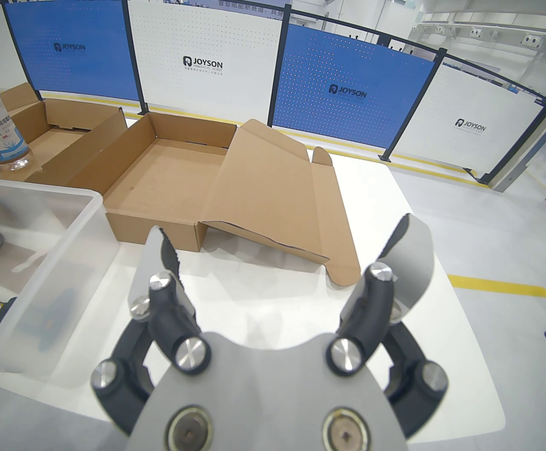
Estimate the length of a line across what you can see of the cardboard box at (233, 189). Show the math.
Actual size ≈ 48.1 cm
Edge pixels: (90, 160), (344, 212)
Size in the image = √((344 − 90)² + (212 − 160)²) = 259 px
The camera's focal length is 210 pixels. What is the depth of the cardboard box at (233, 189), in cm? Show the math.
Distance = focal length × actual size ÷ size in the image = 210 × 48.1 ÷ 259 = 39.0 cm
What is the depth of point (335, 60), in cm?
187.2
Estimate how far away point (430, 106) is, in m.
2.015
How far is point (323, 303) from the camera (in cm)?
29.1
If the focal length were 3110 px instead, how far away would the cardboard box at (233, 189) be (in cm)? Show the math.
Distance = focal length × actual size ÷ size in the image = 3110 × 48.1 ÷ 259 = 577.6 cm
